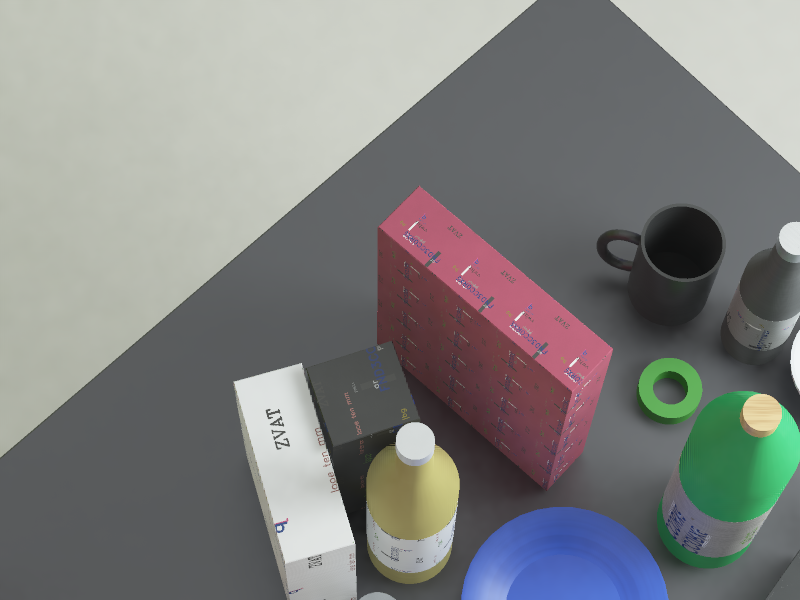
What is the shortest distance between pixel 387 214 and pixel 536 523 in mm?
332

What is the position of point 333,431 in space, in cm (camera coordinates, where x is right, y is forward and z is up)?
(-5.4, 179.8, -10.6)

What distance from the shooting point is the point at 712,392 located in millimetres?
2038

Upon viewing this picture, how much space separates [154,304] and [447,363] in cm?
108.1

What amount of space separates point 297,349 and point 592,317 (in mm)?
274

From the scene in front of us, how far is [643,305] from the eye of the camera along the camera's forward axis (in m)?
2.042

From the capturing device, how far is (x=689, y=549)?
1.939m

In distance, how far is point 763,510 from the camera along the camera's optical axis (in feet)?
5.972

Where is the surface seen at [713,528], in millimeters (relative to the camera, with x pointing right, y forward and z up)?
(262, 1860, -191)

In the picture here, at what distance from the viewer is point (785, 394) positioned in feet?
6.685

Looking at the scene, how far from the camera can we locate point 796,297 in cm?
190.9

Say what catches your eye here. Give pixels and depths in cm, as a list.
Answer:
- box (360, 413): 180.4 cm

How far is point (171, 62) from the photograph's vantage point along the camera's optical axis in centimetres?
307.6

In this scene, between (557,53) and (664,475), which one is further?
(557,53)

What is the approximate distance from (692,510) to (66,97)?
1464 mm

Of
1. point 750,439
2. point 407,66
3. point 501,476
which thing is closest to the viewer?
point 750,439

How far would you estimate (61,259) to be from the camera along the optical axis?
9.743ft
